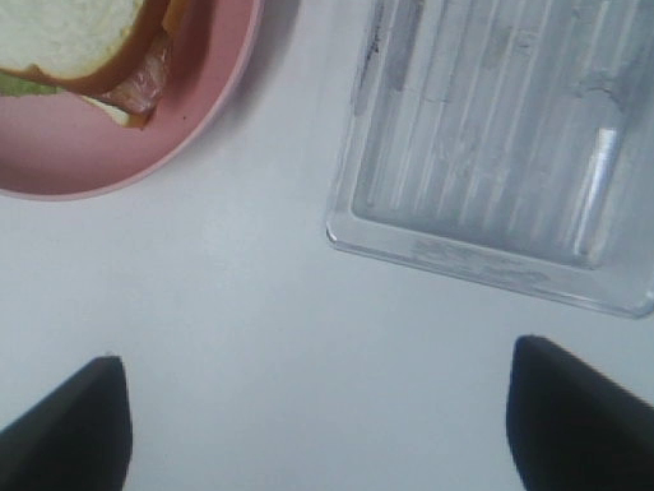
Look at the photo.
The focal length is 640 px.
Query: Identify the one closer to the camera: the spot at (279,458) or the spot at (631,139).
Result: The spot at (631,139) is closer.
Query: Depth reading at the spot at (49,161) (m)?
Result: Around 0.301 m.
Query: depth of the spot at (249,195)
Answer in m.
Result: 0.304 m.
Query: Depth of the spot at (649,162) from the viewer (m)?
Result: I'd estimate 0.278 m.
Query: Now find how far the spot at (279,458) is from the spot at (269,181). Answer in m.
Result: The distance is about 0.141 m.
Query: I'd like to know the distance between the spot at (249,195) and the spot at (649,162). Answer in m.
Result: Approximately 0.177 m.
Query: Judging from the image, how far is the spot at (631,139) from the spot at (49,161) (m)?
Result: 0.263 m
